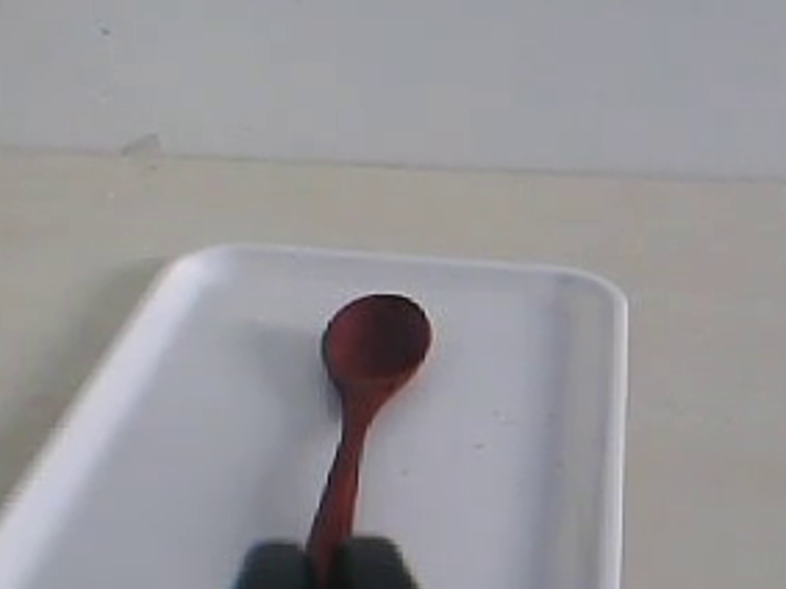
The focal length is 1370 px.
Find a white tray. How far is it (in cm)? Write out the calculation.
Location: (190, 454)
Endpoints: (41, 452), (621, 517)
Size in the image = √((621 − 41)² + (517 − 452)²) = 584 px
True size ≈ 19.7 cm
Distance = focal length × true size / size in the image = 1370 × 19.7 / 584 = 46.2 cm
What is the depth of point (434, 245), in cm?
62.8
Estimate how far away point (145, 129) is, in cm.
71.6
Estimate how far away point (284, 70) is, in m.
0.687
